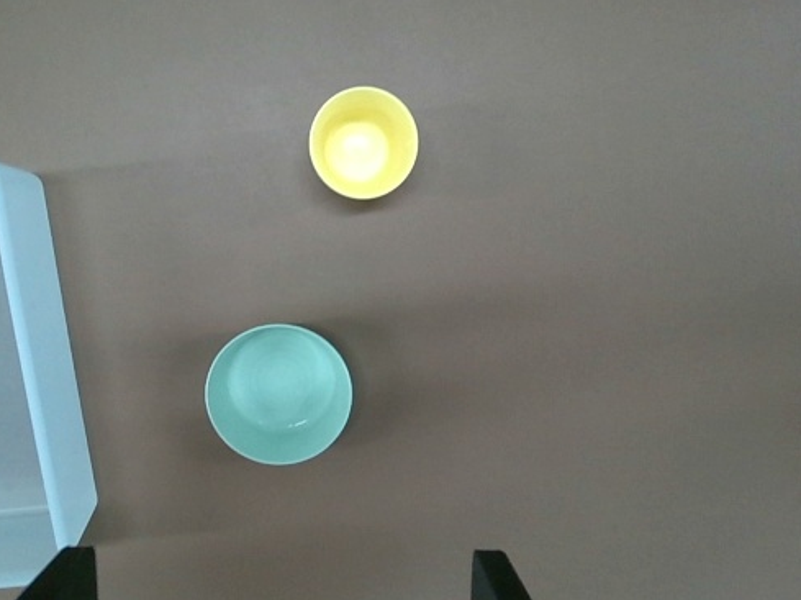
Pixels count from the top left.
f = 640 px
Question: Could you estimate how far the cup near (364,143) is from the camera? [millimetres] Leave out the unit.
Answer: 524

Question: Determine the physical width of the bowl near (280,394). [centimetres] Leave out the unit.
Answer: 12.5

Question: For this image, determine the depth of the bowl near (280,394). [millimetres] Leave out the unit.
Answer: 564

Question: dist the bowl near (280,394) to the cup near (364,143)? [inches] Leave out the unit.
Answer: 8.9

